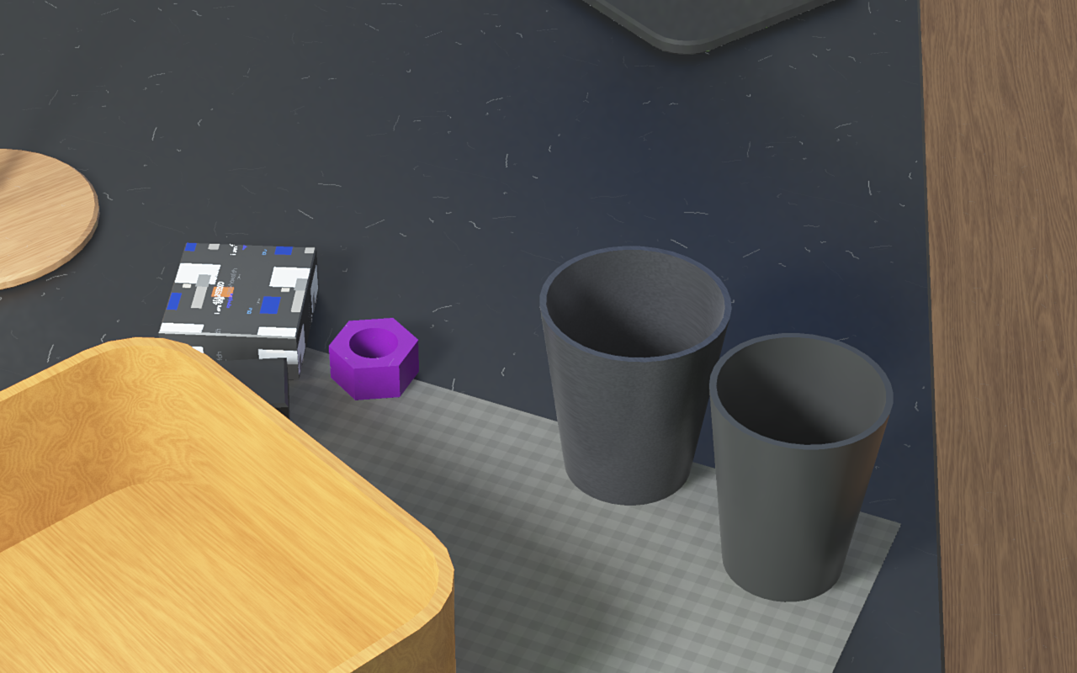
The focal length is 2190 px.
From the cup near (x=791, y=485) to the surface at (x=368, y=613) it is 191mm.
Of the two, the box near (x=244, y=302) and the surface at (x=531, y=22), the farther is the surface at (x=531, y=22).
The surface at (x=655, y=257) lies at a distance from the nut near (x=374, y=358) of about 154mm.
